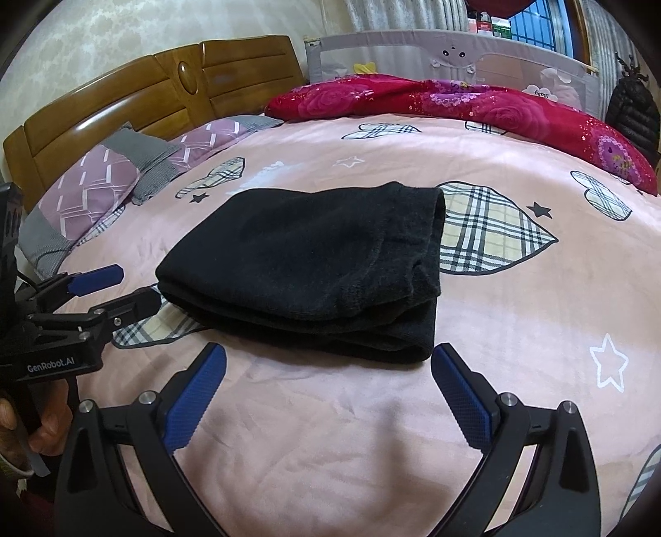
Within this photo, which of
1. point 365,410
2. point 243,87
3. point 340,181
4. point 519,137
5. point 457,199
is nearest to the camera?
point 365,410

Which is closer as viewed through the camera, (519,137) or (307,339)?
(307,339)

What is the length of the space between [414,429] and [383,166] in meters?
0.413

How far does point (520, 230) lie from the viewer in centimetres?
24.7

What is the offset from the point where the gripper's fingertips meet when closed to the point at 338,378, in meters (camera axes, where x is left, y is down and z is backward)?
(-0.007, 0.036, -0.036)

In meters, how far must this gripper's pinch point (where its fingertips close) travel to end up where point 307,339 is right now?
0.066

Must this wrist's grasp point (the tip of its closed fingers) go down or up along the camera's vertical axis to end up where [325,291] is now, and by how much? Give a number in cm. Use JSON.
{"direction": "up", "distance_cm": 2.6}

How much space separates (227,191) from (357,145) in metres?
0.307

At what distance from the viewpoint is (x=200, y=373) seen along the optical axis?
0.085 m

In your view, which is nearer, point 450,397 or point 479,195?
point 450,397

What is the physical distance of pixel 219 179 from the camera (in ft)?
1.713

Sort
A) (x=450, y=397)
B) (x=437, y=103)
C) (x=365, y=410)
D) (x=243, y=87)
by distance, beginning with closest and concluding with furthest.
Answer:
(x=450, y=397)
(x=365, y=410)
(x=437, y=103)
(x=243, y=87)

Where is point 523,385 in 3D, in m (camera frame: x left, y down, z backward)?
(-0.140, 0.080, -0.128)

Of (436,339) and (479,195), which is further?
(479,195)

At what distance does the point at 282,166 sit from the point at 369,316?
45.4 cm

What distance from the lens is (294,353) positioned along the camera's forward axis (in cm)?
18.5

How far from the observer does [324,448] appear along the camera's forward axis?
129mm

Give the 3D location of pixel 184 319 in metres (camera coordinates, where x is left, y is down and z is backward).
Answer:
(0.145, 0.047, -0.224)

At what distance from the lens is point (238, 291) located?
0.163 metres

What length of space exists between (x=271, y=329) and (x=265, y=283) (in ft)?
0.182

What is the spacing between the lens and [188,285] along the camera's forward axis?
17.7 centimetres

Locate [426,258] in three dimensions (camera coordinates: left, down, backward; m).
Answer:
(-0.061, -0.009, -0.148)

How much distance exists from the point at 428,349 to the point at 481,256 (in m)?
0.144

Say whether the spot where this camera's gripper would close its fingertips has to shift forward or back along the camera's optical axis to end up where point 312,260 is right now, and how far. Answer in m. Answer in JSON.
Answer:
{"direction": "forward", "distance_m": 0.043}

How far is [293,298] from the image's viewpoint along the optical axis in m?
0.154

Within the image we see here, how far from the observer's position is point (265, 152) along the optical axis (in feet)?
1.991

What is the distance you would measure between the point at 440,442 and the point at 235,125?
40.01 inches
